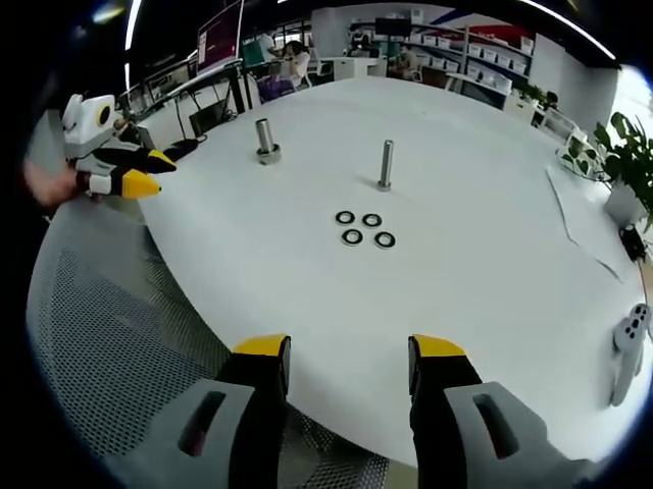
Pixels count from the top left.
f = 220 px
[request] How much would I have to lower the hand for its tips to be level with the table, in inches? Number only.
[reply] 0.9
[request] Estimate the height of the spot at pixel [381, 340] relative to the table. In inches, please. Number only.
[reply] 0.0
